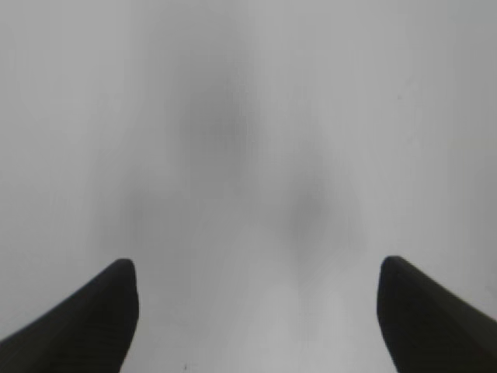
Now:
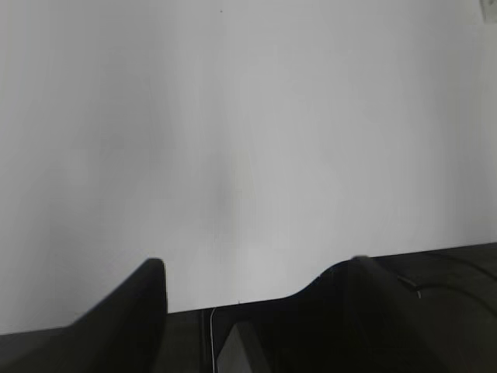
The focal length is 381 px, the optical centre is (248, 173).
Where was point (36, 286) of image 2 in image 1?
out of view
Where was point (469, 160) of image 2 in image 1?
out of view
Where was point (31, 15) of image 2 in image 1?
out of view
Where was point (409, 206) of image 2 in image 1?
out of view
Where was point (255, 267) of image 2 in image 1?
out of view
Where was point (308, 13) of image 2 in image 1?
out of view
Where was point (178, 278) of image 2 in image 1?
out of view
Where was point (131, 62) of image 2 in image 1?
out of view
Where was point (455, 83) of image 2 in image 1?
out of view
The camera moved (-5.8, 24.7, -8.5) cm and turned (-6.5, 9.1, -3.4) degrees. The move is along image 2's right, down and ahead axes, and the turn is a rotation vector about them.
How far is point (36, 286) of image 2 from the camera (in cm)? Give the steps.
Same point in image 1: out of view, so can't triangulate
Depth by eye ≈ 30.3 cm
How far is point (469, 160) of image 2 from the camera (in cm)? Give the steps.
Same point in image 1: out of view, so can't triangulate
Depth by eye ≈ 34.4 cm
